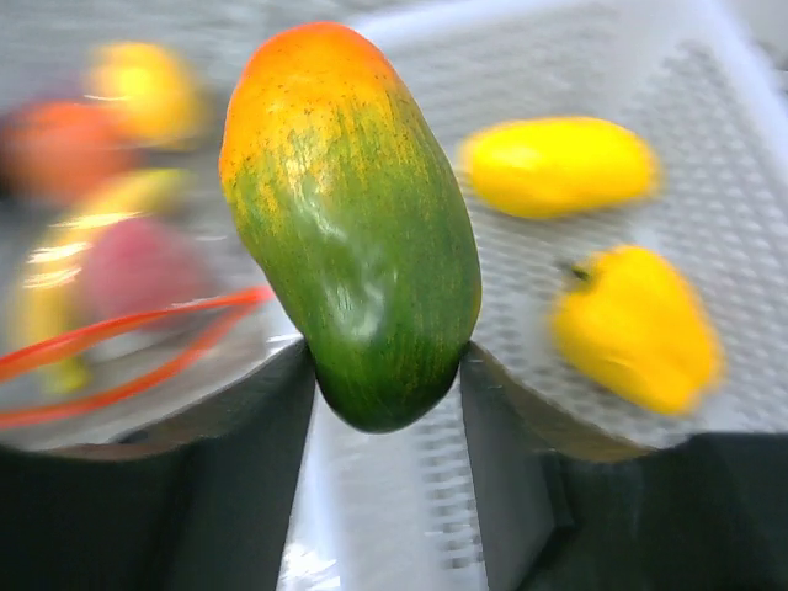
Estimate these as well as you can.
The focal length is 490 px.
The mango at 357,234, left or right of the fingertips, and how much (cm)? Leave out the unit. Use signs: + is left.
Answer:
0.5
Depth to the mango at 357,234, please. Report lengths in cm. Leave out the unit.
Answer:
11.1
